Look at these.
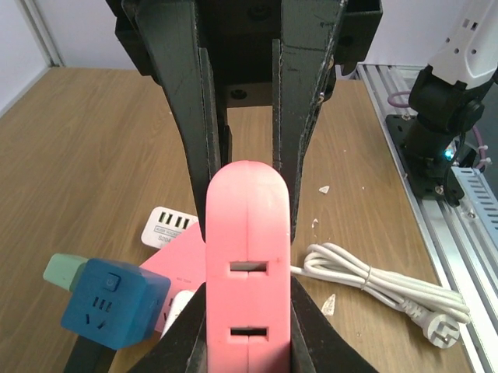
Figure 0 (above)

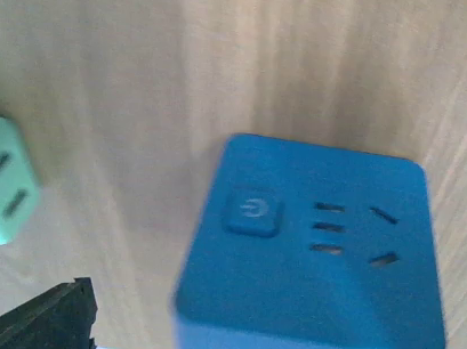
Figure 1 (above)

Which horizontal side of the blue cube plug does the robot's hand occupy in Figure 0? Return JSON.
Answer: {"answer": "right"}
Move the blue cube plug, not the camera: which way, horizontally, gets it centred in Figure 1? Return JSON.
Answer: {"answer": "left"}
